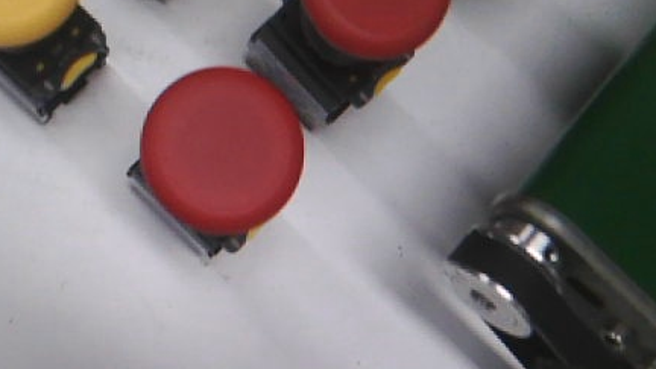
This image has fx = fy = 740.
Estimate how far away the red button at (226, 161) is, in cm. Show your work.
Real size ≈ 3.9 cm
Edges: (160, 93), (276, 214)
Size in the image = √((276 − 160)² + (214 − 93)²) = 168 px
Depth = focal length × real size ÷ size in the image = 740 × 3.9 ÷ 168 = 17.2 cm
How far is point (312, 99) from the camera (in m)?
0.23
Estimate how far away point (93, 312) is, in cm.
23.6
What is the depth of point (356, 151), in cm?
25.2
